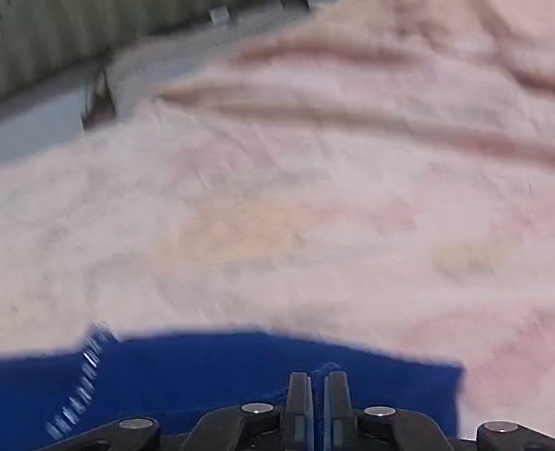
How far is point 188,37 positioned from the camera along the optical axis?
1.215 meters

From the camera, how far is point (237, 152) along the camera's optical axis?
0.459 m

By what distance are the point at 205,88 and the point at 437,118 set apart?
0.980 ft

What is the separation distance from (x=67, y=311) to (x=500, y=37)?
1.387 feet

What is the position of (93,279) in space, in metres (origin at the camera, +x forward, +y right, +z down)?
(0.352, -0.121, 0.034)

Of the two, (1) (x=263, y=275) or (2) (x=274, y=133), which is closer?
(1) (x=263, y=275)

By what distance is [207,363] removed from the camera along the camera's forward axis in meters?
0.247

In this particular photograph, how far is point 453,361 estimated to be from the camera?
21.3cm

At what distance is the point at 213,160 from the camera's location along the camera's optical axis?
1.517 ft

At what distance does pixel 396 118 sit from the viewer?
0.391m

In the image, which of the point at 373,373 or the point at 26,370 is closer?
the point at 373,373

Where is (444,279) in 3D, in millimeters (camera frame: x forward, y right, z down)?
(256, 79, 25)

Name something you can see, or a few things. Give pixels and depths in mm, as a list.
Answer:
- blue garment [172, 389]: 240 mm
- pink bedspread [397, 217]: 313 mm

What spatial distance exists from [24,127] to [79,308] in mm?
1201

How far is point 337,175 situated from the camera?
1.225 ft

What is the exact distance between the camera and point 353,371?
222 millimetres

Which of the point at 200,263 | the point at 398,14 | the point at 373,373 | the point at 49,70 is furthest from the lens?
the point at 49,70

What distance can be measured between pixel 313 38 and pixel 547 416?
0.488 meters
